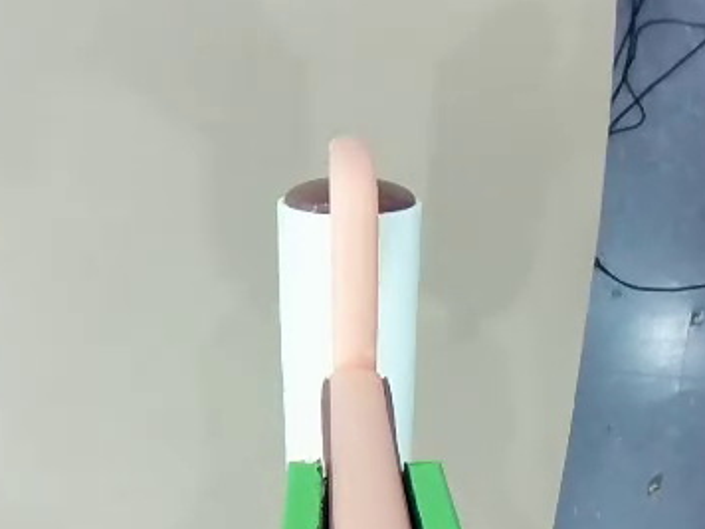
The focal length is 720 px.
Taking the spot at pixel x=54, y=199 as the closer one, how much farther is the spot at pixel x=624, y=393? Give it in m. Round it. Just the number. 0.73
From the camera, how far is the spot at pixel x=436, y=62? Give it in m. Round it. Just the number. 0.33
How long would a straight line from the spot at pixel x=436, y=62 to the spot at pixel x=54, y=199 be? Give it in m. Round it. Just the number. 0.22
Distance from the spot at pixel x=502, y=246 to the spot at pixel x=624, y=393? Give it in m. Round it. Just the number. 0.88
